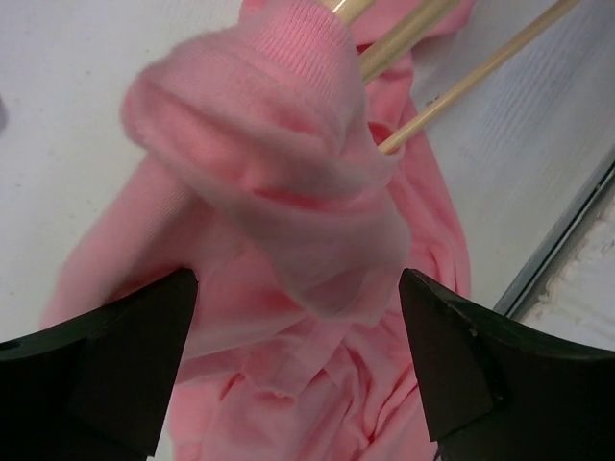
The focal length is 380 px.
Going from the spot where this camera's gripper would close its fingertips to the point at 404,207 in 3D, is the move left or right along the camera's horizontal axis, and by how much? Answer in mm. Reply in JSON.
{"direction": "right", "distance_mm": 68}

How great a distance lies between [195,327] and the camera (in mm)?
156

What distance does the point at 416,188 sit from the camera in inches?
9.76

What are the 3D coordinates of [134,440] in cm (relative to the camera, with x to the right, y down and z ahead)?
(-4.7, 5.5, 9.9)

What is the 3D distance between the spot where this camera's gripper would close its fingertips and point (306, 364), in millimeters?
130

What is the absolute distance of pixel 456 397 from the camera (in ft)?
0.301

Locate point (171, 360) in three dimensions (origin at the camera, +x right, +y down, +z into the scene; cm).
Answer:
(-4.6, 4.2, 12.5)

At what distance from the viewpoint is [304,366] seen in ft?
0.846

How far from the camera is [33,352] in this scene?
68 millimetres

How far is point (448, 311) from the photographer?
3.86 inches

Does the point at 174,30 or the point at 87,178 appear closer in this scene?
the point at 174,30

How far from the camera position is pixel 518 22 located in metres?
0.228

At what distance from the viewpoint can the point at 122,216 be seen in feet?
0.337

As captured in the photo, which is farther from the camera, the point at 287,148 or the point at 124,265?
the point at 124,265

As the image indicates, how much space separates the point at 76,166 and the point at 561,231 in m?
0.344

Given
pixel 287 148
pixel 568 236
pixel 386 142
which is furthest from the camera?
pixel 568 236

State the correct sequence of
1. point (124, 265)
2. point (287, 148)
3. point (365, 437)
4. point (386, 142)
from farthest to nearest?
point (365, 437) → point (386, 142) → point (124, 265) → point (287, 148)

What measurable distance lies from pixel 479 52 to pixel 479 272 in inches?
5.73

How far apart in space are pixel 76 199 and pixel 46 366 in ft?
0.799

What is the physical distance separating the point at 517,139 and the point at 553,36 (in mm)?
63

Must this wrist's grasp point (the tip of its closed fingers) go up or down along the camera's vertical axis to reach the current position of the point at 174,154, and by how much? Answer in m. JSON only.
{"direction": "up", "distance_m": 0.035}

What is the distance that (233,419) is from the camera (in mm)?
274

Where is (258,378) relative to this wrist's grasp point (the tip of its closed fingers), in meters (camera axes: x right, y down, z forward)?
(-0.030, 0.082, 0.107)

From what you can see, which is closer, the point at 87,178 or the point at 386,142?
the point at 386,142

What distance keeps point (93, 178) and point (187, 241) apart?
0.195 m

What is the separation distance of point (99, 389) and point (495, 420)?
0.276ft

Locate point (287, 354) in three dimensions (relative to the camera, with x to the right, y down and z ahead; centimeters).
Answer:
(-1.5, 8.1, 25.4)
